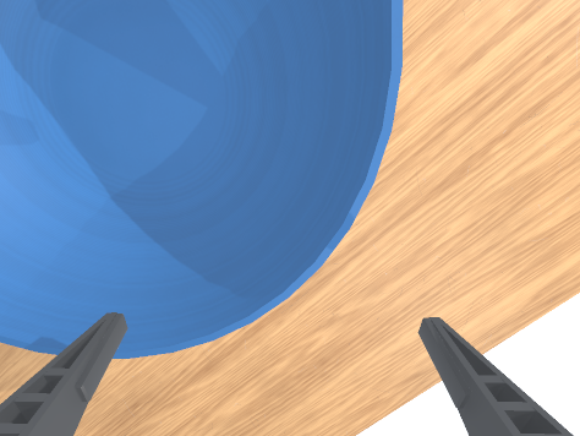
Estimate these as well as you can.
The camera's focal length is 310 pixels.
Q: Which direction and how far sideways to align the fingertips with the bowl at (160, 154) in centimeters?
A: Left by 5.4 centimeters.
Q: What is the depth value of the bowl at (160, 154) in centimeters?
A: 15.0 centimeters.
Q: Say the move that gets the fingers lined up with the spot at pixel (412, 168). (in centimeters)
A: Right by 7.3 centimeters, up by 1.8 centimeters.
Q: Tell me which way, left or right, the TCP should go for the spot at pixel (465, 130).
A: Right.
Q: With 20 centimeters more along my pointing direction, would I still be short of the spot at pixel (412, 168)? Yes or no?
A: No.
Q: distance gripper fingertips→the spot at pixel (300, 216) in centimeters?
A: 4.4 centimeters.
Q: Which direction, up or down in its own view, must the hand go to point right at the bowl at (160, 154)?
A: Up.
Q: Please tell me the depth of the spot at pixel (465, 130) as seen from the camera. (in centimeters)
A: 15.6 centimeters.
